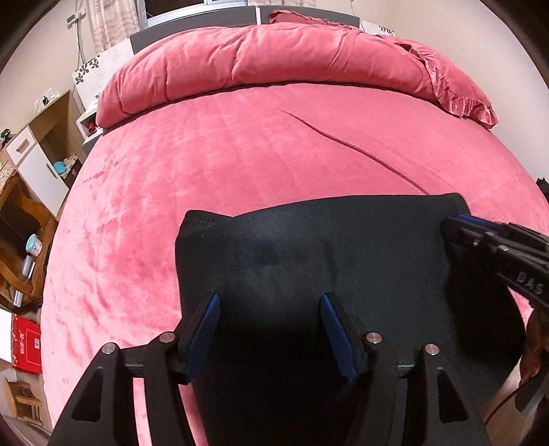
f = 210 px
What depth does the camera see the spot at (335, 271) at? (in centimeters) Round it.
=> Its depth is about 13 centimeters.
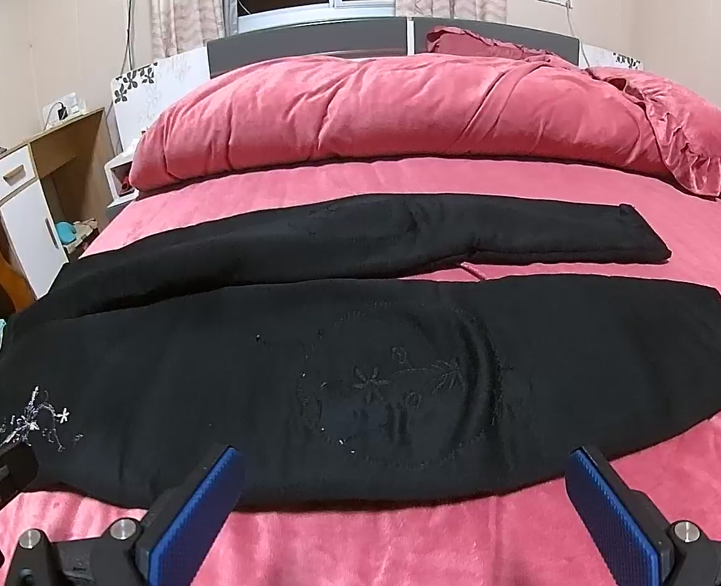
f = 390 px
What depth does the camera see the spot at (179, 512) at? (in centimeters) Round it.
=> Its depth is about 7 centimeters.
